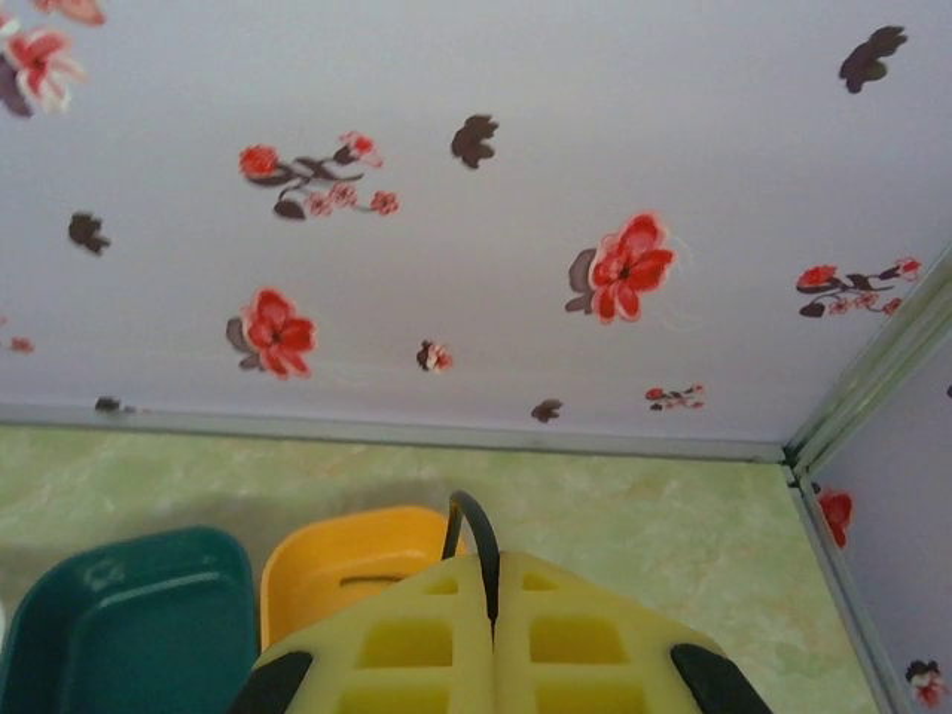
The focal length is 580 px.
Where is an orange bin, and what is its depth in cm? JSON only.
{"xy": [350, 573], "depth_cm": 51.9}
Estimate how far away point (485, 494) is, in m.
0.59
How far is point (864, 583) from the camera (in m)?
0.60
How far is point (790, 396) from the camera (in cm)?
63.1
